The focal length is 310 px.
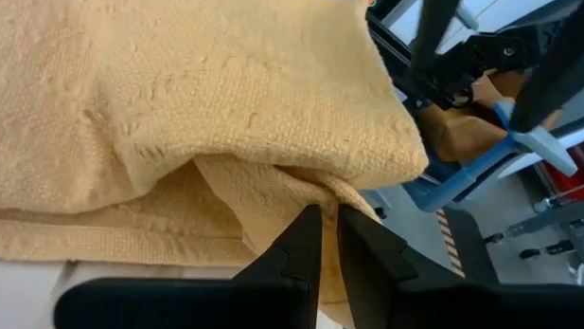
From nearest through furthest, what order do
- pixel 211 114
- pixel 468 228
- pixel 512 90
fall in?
1. pixel 211 114
2. pixel 512 90
3. pixel 468 228

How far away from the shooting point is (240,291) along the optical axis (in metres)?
0.035

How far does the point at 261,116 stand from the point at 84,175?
0.262ft

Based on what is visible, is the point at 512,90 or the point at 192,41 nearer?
the point at 192,41

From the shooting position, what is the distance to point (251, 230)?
130mm

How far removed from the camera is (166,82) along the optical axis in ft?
0.388

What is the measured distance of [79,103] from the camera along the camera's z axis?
0.135 meters

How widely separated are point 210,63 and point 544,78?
0.124 m

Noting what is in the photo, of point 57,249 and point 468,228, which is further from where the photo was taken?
point 468,228

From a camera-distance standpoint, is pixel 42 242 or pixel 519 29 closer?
pixel 42 242

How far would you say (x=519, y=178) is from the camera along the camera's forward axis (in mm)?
3251

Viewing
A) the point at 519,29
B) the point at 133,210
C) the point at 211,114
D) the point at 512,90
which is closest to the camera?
the point at 211,114

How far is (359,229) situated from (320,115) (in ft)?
0.152

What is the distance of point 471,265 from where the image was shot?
1748 millimetres

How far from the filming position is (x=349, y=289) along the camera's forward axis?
0.087 metres

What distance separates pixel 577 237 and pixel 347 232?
107.14 inches

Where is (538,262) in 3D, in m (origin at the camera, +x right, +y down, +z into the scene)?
(1.832, 0.727, 2.253)

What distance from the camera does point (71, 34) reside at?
0.153 metres

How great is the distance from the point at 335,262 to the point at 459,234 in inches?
81.25

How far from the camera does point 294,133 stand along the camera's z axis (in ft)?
0.341

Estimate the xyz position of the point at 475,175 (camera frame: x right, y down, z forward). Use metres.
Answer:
(0.480, 0.030, 0.795)

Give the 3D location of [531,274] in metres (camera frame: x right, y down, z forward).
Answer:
(1.653, 0.759, 2.089)

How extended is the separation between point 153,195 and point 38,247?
4.7 centimetres
